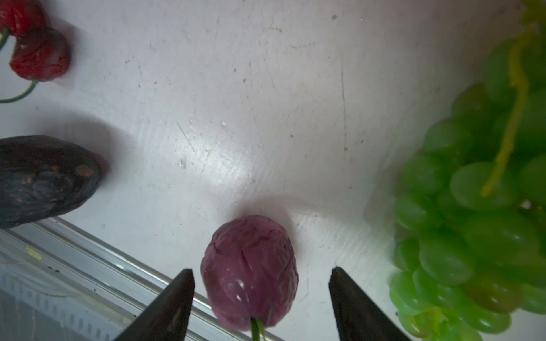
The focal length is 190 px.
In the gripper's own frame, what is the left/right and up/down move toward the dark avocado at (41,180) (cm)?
12.3 cm left, 3.4 cm up
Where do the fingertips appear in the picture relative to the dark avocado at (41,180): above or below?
below
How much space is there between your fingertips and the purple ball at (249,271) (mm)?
about 6 mm
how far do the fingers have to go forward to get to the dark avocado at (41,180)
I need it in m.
about 0.033 m
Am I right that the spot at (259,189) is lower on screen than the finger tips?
no
